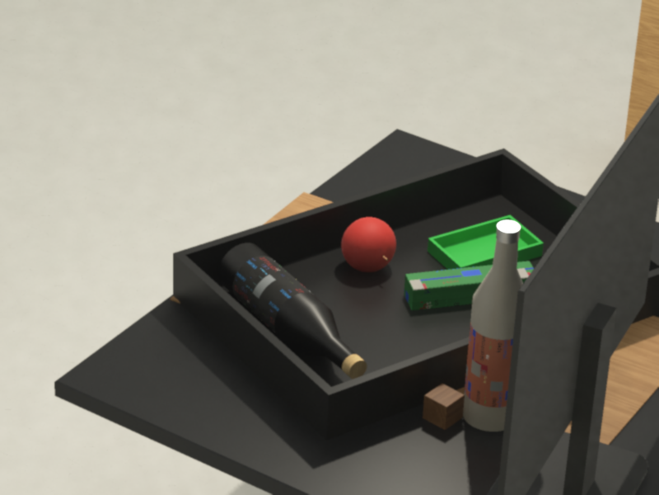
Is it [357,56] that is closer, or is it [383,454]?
[383,454]

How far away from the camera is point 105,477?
13.192 feet

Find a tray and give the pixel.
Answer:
(479,245)

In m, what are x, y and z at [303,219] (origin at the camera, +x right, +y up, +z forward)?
(-0.038, 0.041, 3.421)

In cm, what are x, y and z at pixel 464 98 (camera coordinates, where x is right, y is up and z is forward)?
(30.4, 33.6, 522.8)

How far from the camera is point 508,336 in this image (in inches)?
119.38

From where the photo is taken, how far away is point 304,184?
4.882 meters

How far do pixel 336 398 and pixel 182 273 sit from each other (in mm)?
374

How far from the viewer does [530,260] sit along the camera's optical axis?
347.8 centimetres

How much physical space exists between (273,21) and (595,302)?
274.3cm

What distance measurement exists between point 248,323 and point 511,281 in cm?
39.5

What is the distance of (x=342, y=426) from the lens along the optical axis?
309.1 centimetres

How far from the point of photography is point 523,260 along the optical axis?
3.473 metres

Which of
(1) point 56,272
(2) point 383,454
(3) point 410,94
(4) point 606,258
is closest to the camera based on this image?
(4) point 606,258

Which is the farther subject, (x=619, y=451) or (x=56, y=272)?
(x=56, y=272)

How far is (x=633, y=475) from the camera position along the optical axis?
302.9 centimetres

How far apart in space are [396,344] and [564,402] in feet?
1.520

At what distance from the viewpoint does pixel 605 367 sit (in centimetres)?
290.4
